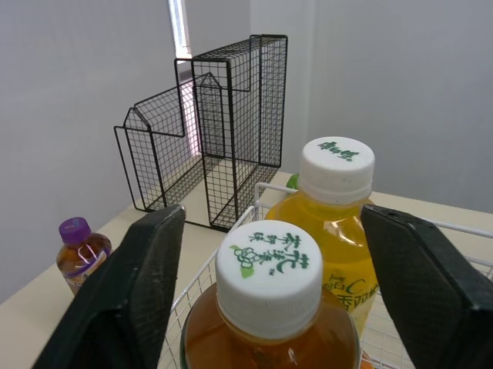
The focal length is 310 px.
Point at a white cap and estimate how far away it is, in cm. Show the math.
Location: (269, 265)
Edges: (269, 221), (269, 339)
Size in pixels = 339 - 221 = 118 px
Physical size ≈ 3.2 cm
Depth = focal length · physical size / size in pixels = 310 · 3.2 / 118 = 8.4 cm
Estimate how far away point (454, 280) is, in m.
0.06
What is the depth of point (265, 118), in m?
0.71
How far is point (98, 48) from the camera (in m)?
0.65
